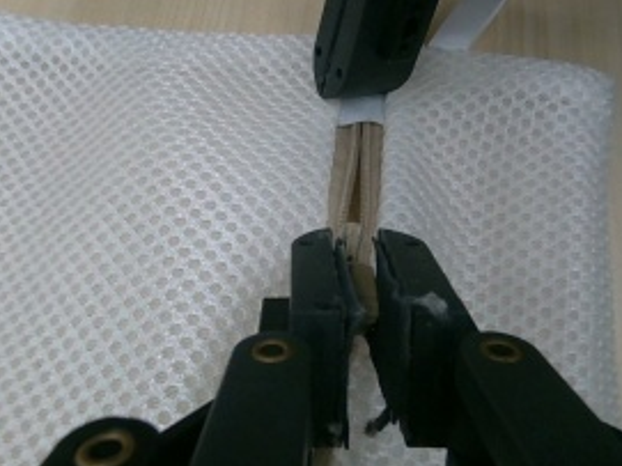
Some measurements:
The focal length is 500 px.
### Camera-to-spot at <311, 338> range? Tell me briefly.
I'd estimate 7.2 cm.

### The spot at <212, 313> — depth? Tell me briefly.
It's 12.1 cm away.

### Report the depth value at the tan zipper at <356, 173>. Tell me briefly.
About 13.3 cm from the camera.

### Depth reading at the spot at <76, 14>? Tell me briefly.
Estimated at 16.2 cm.

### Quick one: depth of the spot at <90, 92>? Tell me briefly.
I'd say 14.6 cm.

